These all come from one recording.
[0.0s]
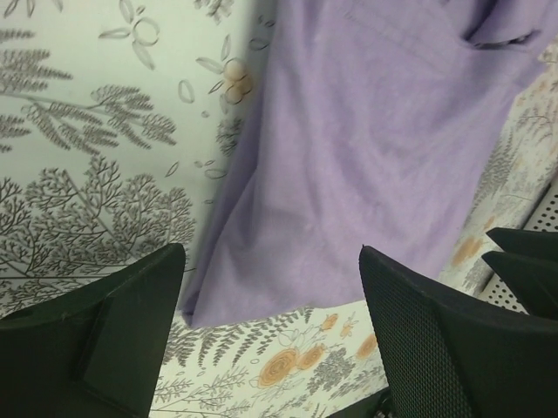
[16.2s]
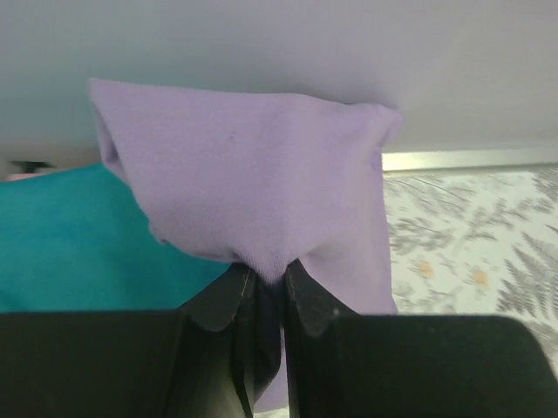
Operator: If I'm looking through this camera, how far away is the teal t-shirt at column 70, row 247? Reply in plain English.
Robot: The teal t-shirt at column 70, row 247 sits 28.2 cm from the camera.
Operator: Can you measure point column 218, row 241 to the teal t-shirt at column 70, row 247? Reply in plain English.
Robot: Taking depth into account, point column 218, row 241 and the teal t-shirt at column 70, row 247 are 21.9 cm apart.
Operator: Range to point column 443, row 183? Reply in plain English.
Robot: The image puts point column 443, row 183 at a depth of 36.0 cm.
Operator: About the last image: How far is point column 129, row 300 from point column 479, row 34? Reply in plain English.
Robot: Going straight from point column 129, row 300 to point column 479, row 34 covers 30.4 cm.
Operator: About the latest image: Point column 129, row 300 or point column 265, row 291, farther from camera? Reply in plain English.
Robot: Of point column 129, row 300 and point column 265, row 291, the one with the larger depth is point column 129, row 300.
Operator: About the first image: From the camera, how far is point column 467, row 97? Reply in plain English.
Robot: The estimated depth of point column 467, row 97 from the camera is 21.5 cm.
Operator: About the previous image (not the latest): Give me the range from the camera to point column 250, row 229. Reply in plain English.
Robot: Measured from the camera, point column 250, row 229 is 15.5 cm away.
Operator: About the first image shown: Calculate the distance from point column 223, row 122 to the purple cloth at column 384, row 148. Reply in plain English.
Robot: From point column 223, row 122 to the purple cloth at column 384, row 148 it is 10.5 cm.
